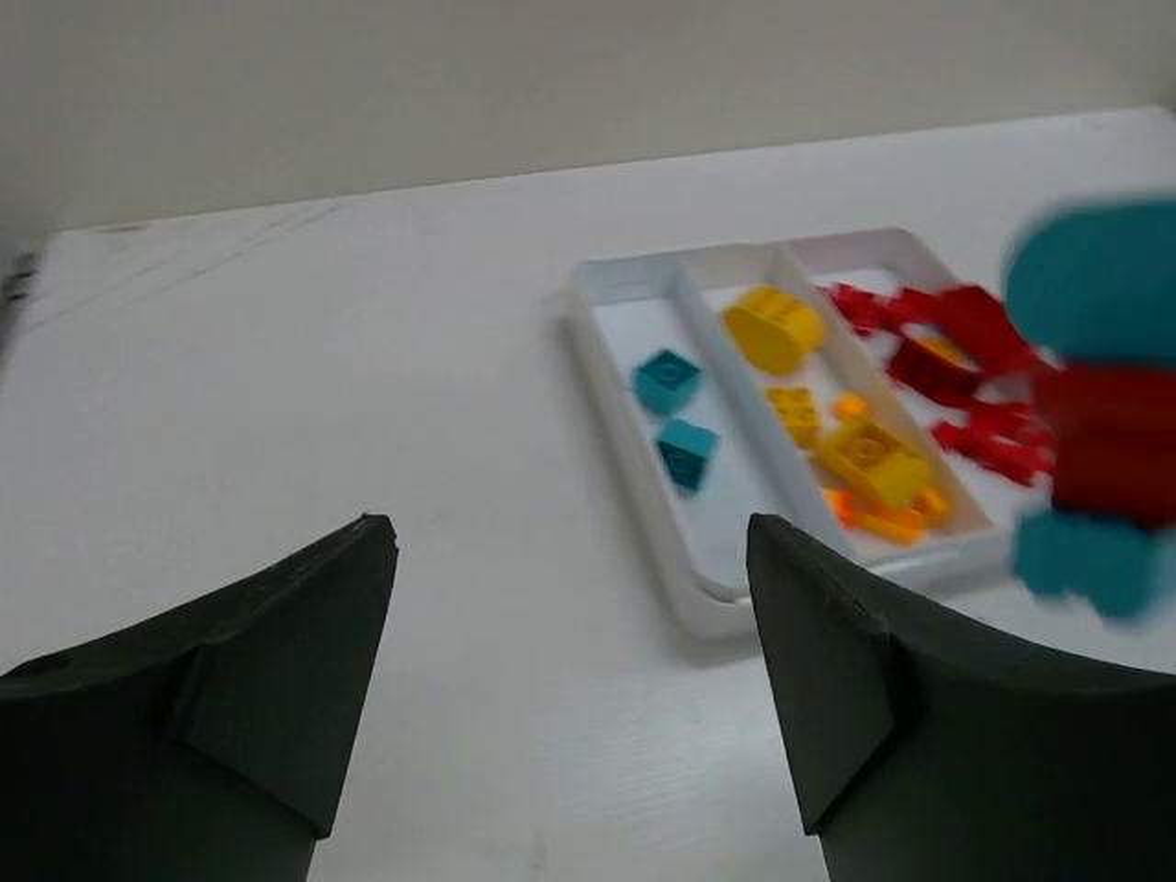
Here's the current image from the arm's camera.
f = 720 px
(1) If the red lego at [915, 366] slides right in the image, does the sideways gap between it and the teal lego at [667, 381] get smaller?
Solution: no
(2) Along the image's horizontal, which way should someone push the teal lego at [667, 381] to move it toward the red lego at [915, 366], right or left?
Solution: right
